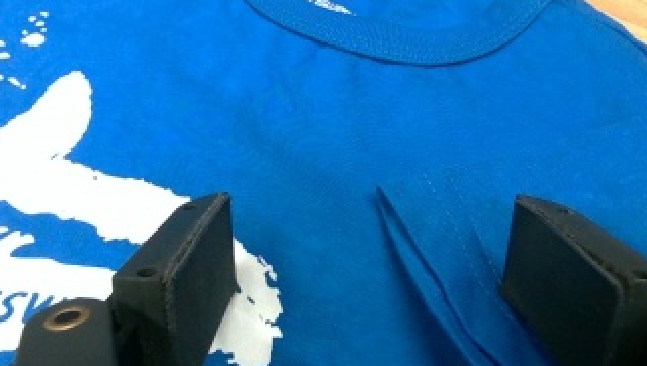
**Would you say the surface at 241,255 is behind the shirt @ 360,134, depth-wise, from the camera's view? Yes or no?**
no

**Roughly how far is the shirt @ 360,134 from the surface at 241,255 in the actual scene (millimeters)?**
47 millimeters

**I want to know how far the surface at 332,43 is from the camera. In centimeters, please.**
14.9 centimeters

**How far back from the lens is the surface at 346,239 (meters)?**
0.097 meters

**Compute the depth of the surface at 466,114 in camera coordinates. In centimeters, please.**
13.8 centimeters

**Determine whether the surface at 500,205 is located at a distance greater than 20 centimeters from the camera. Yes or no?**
no

